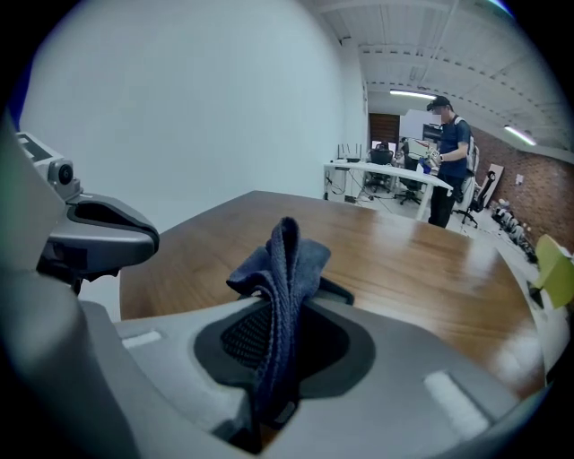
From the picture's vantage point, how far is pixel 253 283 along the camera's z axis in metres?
0.10

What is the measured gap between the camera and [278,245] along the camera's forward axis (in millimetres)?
101

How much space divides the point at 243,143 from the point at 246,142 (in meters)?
0.02

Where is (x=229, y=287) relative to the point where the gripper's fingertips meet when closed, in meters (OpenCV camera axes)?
(-0.084, 0.040, 0.085)

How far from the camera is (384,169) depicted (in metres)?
1.10

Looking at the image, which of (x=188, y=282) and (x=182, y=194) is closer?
(x=188, y=282)

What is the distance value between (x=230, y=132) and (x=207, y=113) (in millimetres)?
121

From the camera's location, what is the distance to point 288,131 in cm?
75.4

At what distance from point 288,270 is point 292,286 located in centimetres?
1.2

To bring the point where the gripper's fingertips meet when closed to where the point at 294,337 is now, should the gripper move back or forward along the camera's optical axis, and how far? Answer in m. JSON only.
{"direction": "back", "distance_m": 0.037}

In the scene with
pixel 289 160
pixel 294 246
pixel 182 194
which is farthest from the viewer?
pixel 289 160

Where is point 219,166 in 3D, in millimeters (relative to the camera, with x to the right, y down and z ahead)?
(-279, -251, 488)

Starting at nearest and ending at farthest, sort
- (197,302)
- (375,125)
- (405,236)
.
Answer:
(197,302) → (405,236) → (375,125)

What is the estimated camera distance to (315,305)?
0.07 meters

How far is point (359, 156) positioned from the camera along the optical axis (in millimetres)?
1416

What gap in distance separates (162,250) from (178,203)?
0.20m

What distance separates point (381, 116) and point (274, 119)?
518.5cm

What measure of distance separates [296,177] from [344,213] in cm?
68.4

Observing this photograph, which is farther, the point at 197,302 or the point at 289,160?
the point at 289,160

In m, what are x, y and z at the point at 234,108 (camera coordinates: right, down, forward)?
(-0.227, -0.513, 0.442)

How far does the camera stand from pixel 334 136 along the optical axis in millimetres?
1350

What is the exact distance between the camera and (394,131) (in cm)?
329.1

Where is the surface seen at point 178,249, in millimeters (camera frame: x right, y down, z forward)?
(-270, 54, 280)

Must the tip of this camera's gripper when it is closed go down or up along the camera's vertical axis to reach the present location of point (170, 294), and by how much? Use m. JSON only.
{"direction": "down", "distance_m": 0.060}

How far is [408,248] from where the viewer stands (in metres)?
0.22

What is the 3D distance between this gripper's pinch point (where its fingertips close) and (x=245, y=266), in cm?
3.7
